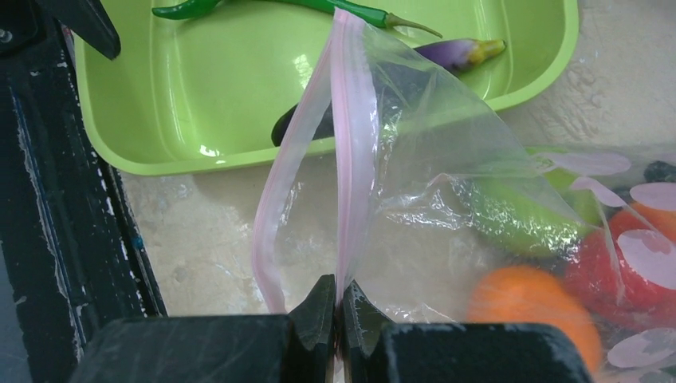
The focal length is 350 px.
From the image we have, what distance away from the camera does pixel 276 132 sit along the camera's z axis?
0.280 meters

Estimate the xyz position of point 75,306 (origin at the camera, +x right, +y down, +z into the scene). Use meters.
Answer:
(-0.241, 0.099, 0.306)

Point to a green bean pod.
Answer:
(344, 7)

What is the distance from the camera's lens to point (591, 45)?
295 mm

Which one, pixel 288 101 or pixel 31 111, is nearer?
pixel 288 101

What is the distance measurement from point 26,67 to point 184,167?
11.25 inches

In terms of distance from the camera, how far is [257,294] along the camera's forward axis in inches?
11.56

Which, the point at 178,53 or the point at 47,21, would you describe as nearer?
the point at 178,53

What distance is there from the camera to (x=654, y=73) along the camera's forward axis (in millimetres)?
284

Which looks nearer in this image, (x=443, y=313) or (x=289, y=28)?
(x=443, y=313)

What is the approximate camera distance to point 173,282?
0.305m

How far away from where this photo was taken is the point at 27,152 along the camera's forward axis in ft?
1.113

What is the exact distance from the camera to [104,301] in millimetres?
306

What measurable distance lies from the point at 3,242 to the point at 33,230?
1.22 inches

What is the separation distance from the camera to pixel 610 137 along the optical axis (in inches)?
11.01

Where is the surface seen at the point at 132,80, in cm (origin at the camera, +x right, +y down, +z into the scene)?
(-18.7, -10.2, 30.3)

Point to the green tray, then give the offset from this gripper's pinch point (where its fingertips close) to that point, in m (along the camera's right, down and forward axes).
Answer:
(199, 96), offset (-0.137, -0.132, 0.185)

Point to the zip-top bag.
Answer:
(446,136)

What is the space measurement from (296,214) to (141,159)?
4.99 inches

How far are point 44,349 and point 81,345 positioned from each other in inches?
1.43
